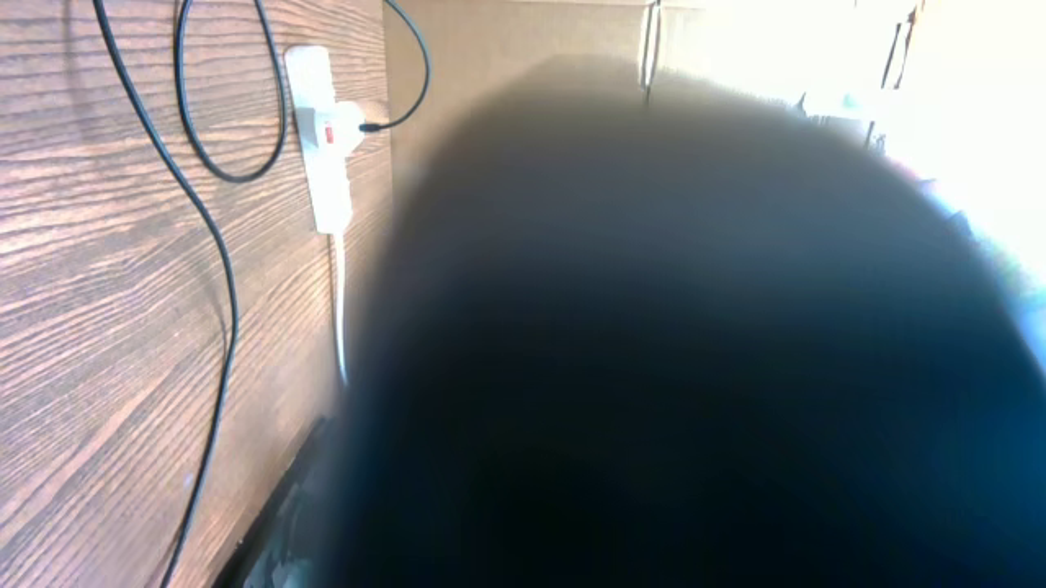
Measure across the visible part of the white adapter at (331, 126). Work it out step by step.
True span: about 20.2 cm
Edges: (316, 45), (349, 220)
Apparent span = sqrt((349 - 316)^2 + (220 - 45)^2) = 178 px
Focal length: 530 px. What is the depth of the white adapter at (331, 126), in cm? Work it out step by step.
Distance = focal length * true span / apparent span = 530 * 20.2 / 178 = 60.1 cm
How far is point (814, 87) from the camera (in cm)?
88.5
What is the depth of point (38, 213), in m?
0.279
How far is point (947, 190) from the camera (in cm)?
93.8
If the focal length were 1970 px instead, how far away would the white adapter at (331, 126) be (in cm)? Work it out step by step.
Distance = focal length * true span / apparent span = 1970 * 20.2 / 178 = 223.6 cm
